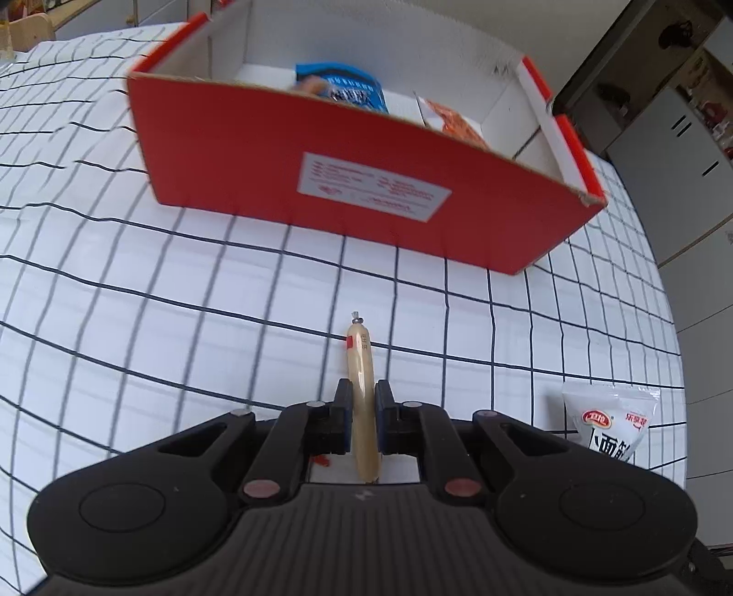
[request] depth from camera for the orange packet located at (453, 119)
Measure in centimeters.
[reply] around 23.9 centimetres
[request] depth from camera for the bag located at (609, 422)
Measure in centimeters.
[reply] around 16.1 centimetres
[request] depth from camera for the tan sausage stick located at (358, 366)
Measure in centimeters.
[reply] around 15.4 centimetres
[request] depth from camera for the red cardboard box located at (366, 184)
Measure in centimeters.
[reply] around 17.6 centimetres
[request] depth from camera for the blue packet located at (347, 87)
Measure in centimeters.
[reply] around 25.7 centimetres
